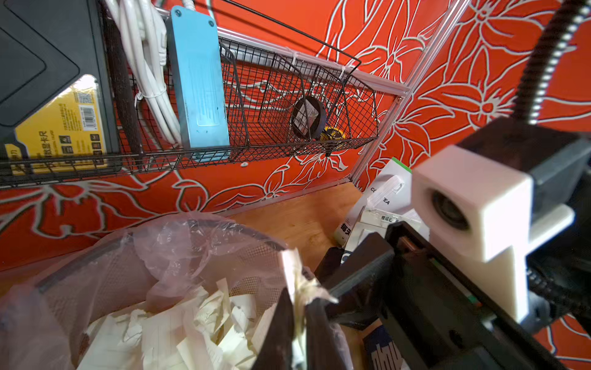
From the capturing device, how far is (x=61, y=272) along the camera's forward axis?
0.146 m

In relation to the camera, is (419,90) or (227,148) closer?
(227,148)

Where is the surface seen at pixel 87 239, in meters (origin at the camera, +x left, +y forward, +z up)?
(0.407, 0.397, -0.109)

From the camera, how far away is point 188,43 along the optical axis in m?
0.231

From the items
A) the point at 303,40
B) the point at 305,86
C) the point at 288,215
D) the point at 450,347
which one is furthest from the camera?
the point at 288,215

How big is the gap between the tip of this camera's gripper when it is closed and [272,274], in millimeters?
140

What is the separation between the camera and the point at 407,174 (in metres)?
0.513

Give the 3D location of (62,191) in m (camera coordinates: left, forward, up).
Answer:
(0.376, 0.329, -0.018)

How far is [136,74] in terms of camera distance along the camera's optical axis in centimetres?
19.6

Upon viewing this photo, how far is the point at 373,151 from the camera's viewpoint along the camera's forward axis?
0.900 metres

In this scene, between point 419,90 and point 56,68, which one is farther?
point 419,90

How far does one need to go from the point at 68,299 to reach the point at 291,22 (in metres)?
0.434

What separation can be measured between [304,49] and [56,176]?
1.339 feet

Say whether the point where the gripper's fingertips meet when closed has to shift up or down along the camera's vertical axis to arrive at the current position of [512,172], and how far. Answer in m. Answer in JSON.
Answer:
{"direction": "up", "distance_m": 0.052}

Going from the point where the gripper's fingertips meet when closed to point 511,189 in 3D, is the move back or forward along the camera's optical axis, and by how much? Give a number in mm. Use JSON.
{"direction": "back", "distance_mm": 32}

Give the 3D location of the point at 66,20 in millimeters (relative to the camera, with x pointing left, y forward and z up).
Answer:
(186, 165, 118)

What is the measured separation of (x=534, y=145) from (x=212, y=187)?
53.3 centimetres

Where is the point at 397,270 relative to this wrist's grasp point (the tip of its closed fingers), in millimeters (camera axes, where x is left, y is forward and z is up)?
(-66, 44, -7)

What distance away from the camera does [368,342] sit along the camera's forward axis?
16.65 inches

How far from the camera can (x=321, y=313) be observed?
2.96 inches

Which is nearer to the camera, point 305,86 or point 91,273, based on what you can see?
point 91,273

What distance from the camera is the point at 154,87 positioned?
21.5 centimetres

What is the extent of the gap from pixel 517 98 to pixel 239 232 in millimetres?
220

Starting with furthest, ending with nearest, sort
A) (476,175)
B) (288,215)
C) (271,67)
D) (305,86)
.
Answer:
(288,215) > (305,86) > (271,67) > (476,175)

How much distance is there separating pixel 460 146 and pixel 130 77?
28.0 centimetres

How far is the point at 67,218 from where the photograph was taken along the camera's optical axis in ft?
1.165

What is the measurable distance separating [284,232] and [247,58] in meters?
0.416
